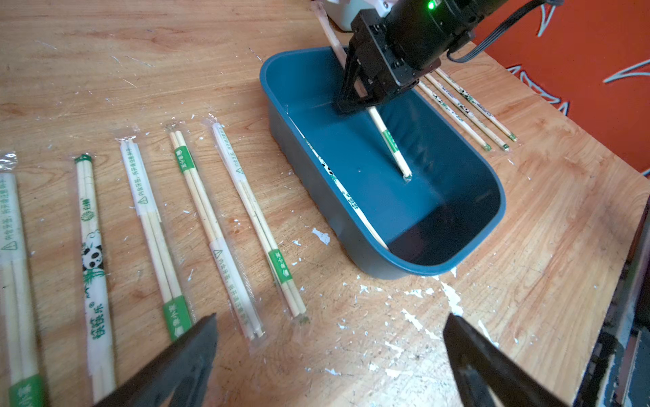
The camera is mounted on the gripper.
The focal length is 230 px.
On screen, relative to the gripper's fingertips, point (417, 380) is lower.
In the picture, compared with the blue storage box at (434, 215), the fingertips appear lower.
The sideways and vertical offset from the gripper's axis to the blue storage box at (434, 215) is 4.8 inches to the right and 1.8 inches down.
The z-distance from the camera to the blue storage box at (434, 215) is 10.2 inches.
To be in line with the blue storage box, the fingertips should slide 4.8 inches to the right.
